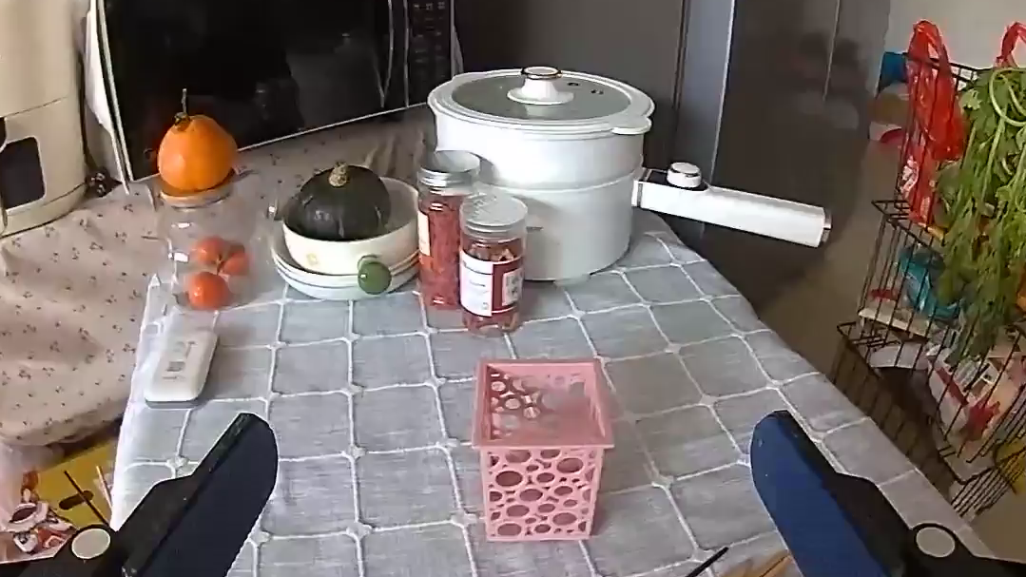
the pink perforated holder at (541,415) vs the microwave at (281,29), which is further away
Answer in a sentence.
Of the pink perforated holder at (541,415) and the microwave at (281,29), the one with the larger depth is the microwave.
Give your best guess for how wide the pink perforated holder at (541,415) is. Answer in a sentence.
Measured across, the pink perforated holder at (541,415) comes to 6.8 centimetres.
need width of the dark green squash at (345,201)
Answer in a sentence.
The estimated width of the dark green squash at (345,201) is 9.8 centimetres.
Along the viewing direction, how far away is the white pot at (562,141)? Answer in a sentence.
The z-distance from the camera to the white pot at (562,141) is 52.5 centimetres.
